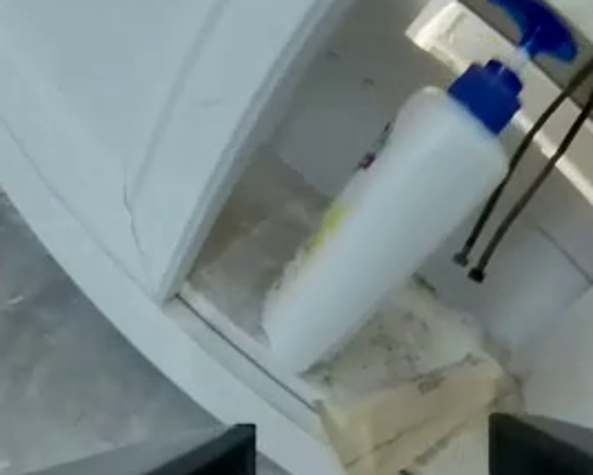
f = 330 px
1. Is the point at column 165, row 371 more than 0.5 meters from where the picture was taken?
No
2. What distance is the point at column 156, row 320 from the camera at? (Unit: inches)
About 7.0 inches from the camera.
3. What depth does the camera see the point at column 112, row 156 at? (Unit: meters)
Roughly 0.153 meters from the viewpoint.
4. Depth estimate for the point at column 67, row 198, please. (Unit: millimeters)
180 millimeters from the camera.
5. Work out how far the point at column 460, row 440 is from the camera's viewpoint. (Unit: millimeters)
It's roughly 188 millimeters from the lens.
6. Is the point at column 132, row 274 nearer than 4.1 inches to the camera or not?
No
